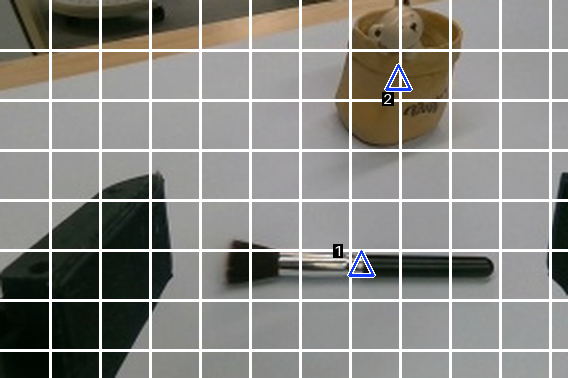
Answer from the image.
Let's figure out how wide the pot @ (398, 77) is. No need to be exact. 3 inches
